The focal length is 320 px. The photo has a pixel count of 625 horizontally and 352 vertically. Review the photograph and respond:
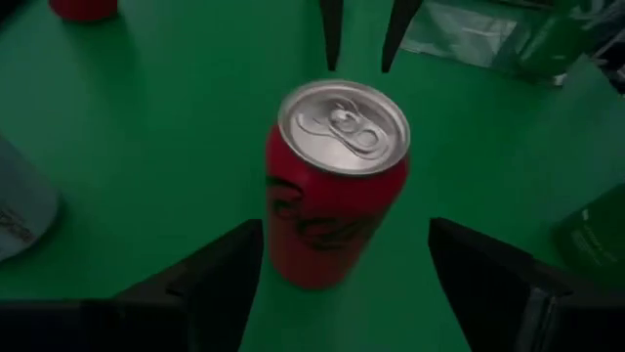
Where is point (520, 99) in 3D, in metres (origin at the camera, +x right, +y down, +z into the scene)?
(0.245, -0.095, 0.373)

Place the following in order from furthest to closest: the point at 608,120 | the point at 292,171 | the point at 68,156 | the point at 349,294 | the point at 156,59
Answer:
the point at 608,120 > the point at 156,59 > the point at 68,156 > the point at 349,294 > the point at 292,171

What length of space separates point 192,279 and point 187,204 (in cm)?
18.8

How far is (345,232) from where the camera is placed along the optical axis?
138mm

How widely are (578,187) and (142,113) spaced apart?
0.417 metres

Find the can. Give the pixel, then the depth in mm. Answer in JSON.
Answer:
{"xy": [332, 196], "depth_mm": 122}

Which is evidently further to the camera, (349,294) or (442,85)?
(442,85)

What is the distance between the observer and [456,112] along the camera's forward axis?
34.3cm

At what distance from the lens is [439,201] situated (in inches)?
10.67

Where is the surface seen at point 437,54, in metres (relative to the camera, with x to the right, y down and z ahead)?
(0.156, -0.159, 0.401)

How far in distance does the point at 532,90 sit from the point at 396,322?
13.58 inches

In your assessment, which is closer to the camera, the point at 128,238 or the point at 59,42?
the point at 128,238

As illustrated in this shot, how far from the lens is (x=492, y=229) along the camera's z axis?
26.2 centimetres

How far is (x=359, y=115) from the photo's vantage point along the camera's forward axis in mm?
133

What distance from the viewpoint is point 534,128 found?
34.6cm

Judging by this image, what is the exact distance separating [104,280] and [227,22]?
31.5 cm

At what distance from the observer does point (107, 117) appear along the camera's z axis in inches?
10.85

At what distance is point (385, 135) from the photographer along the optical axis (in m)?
0.129
